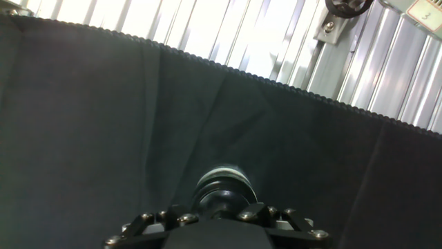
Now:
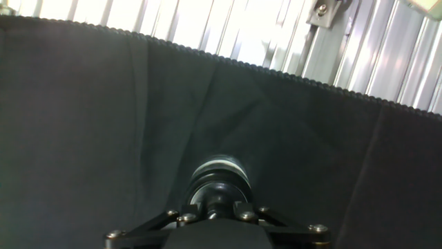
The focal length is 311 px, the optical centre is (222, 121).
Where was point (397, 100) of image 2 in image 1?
[398, 118]
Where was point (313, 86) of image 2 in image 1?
[317, 100]
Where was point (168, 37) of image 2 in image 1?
[180, 45]
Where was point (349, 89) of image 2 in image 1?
[352, 105]
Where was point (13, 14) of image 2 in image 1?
[32, 16]
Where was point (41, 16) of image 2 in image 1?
[59, 19]
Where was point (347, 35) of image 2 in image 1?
[352, 52]
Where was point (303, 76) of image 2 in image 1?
[308, 90]
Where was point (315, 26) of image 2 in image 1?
[322, 42]
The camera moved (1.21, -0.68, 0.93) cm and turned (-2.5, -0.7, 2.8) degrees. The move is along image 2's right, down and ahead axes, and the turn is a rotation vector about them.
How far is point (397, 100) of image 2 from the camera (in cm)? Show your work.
Match in image 1: (398, 118)
Lens distortion: small
Without the rotation = (398, 118) rotated by (2.5, 0.7, -2.8) degrees = (403, 96)
Shift in x = 403 − 397 = 6 px, too small to triangulate
Estimated depth ≈ 35.7 cm
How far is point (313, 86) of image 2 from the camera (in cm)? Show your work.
Match in image 1: (317, 100)
Lens distortion: small
Without the rotation = (317, 100) rotated by (2.5, 0.7, -2.8) degrees = (320, 81)
Shift in x = 320 − 313 = 7 px, too small to triangulate
Estimated depth ≈ 36.0 cm
